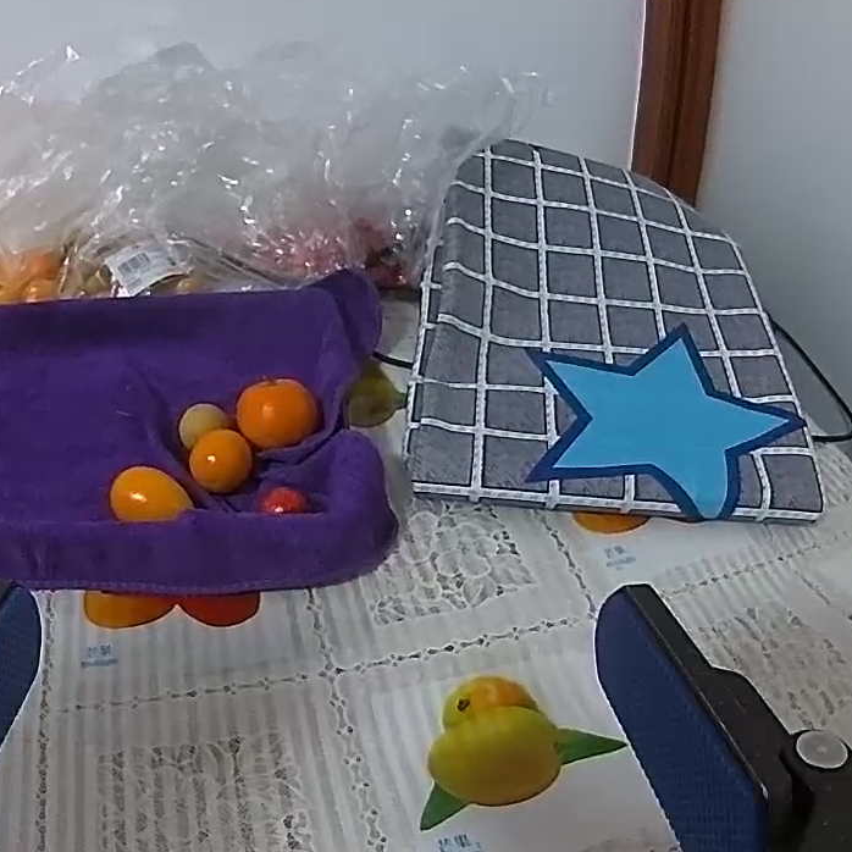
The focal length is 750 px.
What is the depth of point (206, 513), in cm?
32.1
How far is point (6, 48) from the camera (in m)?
0.537
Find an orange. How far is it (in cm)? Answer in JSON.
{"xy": [280, 409], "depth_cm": 38.7}
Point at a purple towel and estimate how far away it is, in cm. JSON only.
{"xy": [62, 393], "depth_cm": 45.2}
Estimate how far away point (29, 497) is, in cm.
37.9
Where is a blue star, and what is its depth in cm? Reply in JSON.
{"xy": [653, 415], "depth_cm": 39.4}
